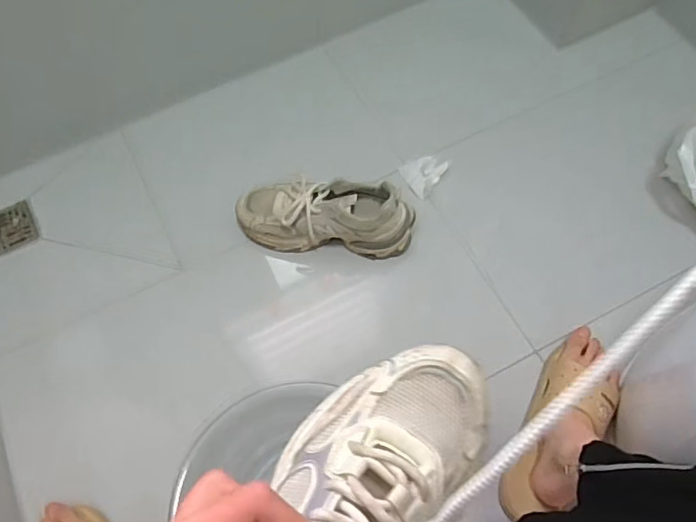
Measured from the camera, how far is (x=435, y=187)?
996 millimetres

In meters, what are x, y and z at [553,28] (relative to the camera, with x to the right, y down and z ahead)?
(0.437, -0.491, 1.195)

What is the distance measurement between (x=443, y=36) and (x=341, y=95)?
0.283 m

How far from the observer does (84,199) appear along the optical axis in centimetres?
103.4

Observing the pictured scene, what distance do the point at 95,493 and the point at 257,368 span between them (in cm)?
30.1

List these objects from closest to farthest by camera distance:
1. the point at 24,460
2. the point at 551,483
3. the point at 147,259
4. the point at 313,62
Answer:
1. the point at 551,483
2. the point at 24,460
3. the point at 147,259
4. the point at 313,62

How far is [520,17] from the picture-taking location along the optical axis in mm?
1252

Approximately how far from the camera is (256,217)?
91.5cm

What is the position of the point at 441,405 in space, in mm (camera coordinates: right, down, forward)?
(58, 90, 328)

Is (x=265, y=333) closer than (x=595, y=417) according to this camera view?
No

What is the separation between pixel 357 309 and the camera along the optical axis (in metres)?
0.918

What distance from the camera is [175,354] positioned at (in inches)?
34.92

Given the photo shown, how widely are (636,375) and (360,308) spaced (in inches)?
16.93

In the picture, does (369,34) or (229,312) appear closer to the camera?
(229,312)

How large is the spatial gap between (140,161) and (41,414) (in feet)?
1.588

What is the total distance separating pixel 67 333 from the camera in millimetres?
856

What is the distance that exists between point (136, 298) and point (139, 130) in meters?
0.366

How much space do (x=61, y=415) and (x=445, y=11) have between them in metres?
1.100

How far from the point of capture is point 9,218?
41.11 inches

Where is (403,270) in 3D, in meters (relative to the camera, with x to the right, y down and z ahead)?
(0.092, 0.019, 0.914)

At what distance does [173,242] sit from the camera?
970 millimetres

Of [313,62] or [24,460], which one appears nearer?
[24,460]

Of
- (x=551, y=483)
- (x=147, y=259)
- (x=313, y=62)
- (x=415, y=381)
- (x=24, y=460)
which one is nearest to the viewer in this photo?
(x=415, y=381)
